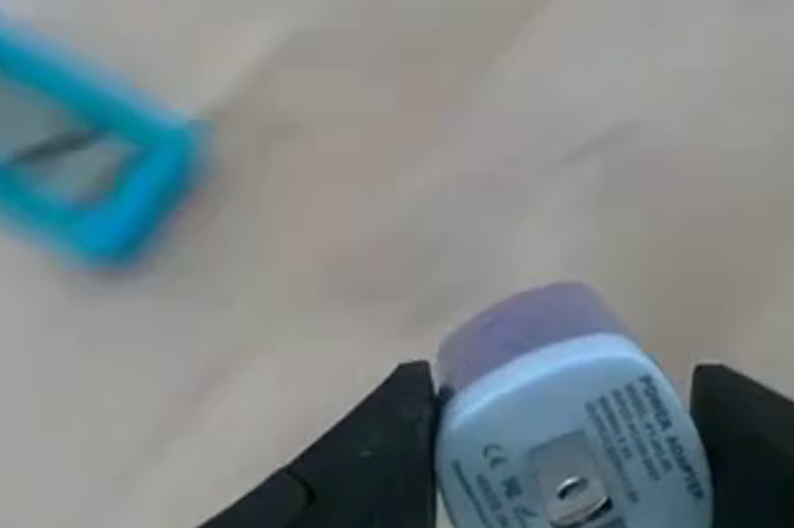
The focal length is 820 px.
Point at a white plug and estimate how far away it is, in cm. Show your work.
Position in the image: (572, 473)
Endpoints: (453, 522), (684, 406)
Size in pixels = √((684 - 453)² + (522 - 406)²) = 258 px
Physical size ≈ 2.9 cm
Distance = focal length × physical size / size in pixels = 820 × 2.9 / 258 = 9.2 cm
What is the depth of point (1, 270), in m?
0.18
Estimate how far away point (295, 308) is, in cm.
19.0
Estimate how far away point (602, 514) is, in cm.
9.2
